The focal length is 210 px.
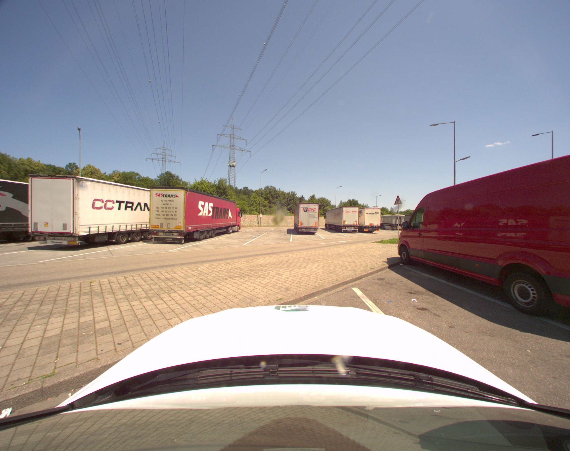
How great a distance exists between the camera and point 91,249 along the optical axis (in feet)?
40.5

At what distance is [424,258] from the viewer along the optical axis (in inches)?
265

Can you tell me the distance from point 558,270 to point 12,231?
24.3 metres

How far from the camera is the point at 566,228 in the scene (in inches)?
119

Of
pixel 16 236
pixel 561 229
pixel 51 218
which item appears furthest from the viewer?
pixel 16 236

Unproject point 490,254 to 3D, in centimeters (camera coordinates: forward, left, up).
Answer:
(425, -401, -60)

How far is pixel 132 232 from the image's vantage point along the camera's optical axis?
15564 mm

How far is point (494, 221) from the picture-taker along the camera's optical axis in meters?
4.20

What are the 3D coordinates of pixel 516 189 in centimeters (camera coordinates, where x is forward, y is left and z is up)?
(382, -408, 61)

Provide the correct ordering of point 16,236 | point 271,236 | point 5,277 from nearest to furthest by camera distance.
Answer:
point 5,277
point 16,236
point 271,236

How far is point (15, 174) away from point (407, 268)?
117791 mm

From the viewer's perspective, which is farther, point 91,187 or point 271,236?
point 271,236

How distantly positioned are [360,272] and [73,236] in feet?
48.4

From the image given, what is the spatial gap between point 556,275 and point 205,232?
63.0ft

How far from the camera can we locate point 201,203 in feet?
58.2

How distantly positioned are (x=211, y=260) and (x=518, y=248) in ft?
29.3

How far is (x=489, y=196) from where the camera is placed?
14.4 feet

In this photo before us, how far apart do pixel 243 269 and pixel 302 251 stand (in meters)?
5.48

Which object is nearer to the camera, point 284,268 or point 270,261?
point 284,268

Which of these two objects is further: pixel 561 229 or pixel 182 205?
pixel 182 205

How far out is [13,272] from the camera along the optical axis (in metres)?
6.98

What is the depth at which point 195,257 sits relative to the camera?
9854mm

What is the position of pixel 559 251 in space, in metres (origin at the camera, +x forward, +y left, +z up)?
(3.09, -3.91, -0.38)
